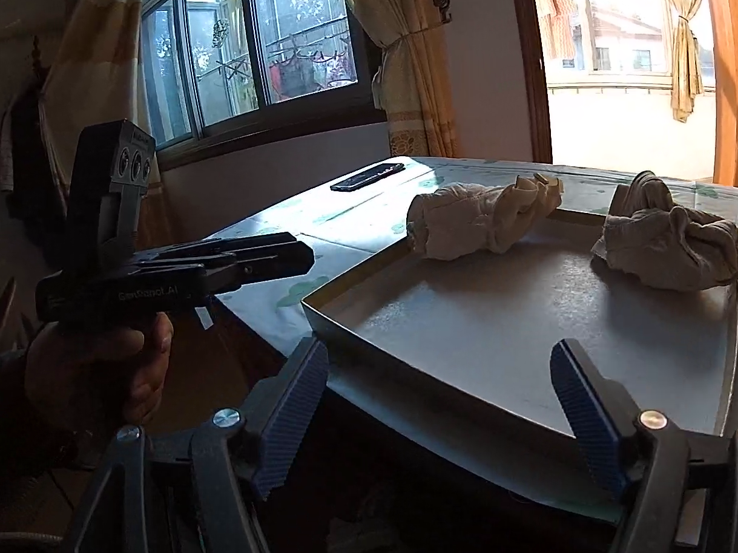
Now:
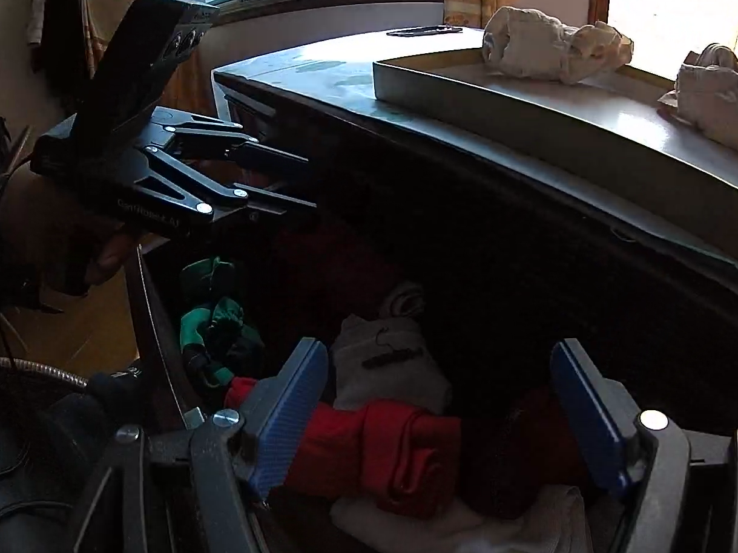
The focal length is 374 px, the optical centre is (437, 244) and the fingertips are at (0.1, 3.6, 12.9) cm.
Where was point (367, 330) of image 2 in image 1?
[349, 531]
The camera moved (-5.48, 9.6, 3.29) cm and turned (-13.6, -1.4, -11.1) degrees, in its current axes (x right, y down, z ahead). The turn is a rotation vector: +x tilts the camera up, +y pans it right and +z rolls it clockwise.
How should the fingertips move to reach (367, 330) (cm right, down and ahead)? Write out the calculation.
Match in image 1: (349, 531)
Lens distortion: too large to triangulate
Depth ≈ 24.4 cm
Right of the camera ≈ -4.7 cm
Down from the camera ≈ 5.7 cm
Offset = (right, down, depth) − fingertips = (-4.7, 5.7, 24.4) − (0.1, 3.6, 12.9) = (-4.8, 2.1, 11.5) cm
Would closing now pinch that exact spot? no
